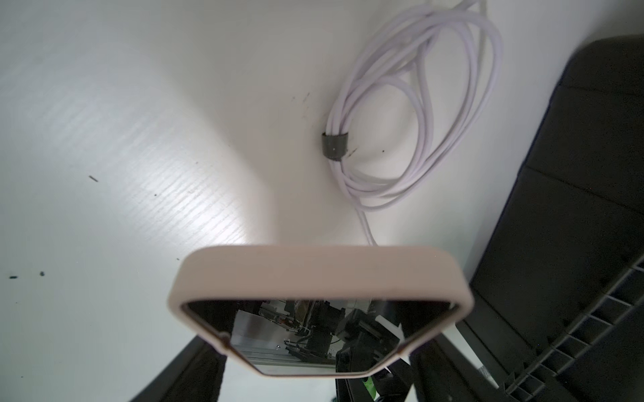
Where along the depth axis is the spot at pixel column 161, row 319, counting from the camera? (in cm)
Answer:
approximately 16.8 cm
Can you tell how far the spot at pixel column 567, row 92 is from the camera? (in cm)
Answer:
approximately 18.0 cm
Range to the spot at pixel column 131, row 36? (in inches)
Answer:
approximately 3.6 in
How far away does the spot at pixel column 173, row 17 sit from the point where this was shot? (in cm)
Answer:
approximately 9.3 cm
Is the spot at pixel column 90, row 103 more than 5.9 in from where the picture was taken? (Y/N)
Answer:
N
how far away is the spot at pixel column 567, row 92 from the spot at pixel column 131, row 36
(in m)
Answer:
approximately 0.291 m
